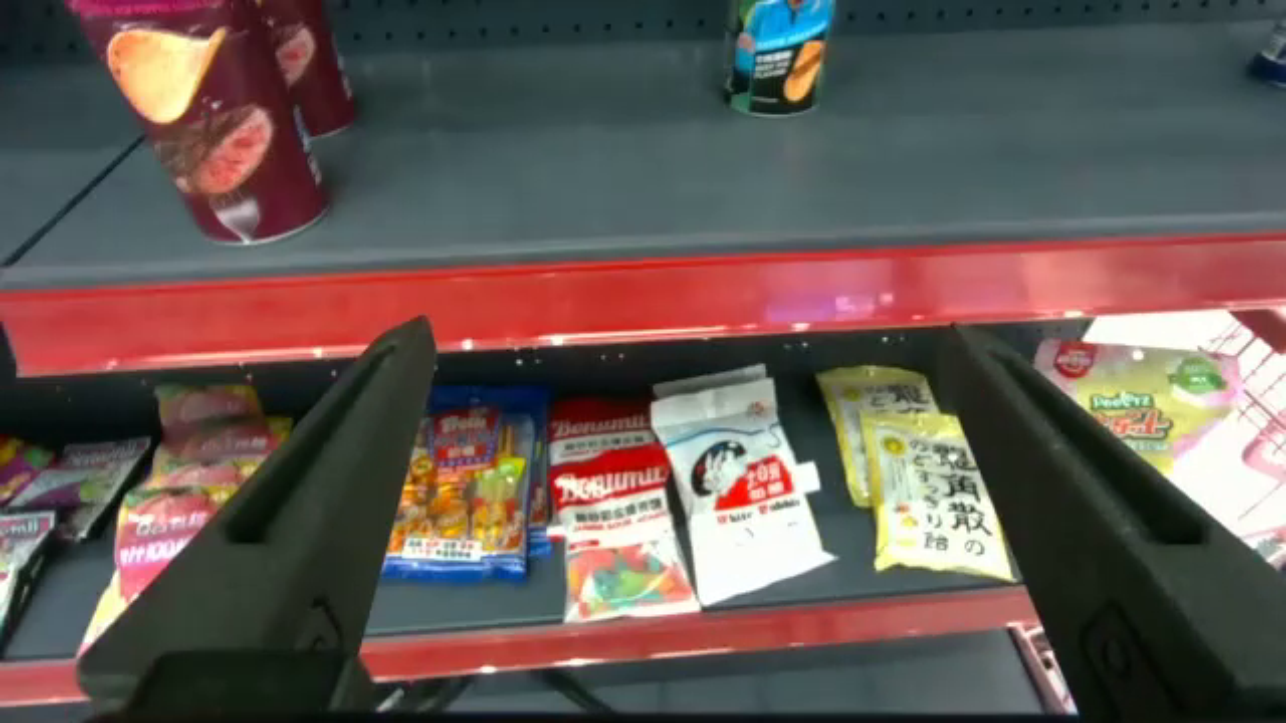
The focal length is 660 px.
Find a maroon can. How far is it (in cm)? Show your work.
Pixel: (185, 49)
Opposite edges: (146, 136), (275, 65)
Apparent size = √((275 - 146)² + (136 - 65)²) = 147 px
Real size ≈ 6.5 cm
Depth = focal length × real size / apparent size = 660 × 6.5 / 147 = 29.2 cm
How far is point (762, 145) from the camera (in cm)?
39.4
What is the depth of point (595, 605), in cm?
61.5
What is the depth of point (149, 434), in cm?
79.1
